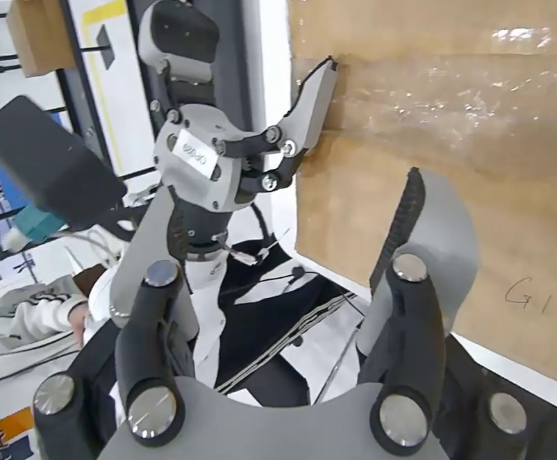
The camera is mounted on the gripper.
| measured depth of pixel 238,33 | 126cm. |
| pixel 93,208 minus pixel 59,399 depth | 8cm. |
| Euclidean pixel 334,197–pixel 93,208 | 14cm. |
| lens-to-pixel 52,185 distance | 13cm. |
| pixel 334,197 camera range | 21cm. |
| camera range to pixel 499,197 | 14cm. |
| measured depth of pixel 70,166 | 13cm. |
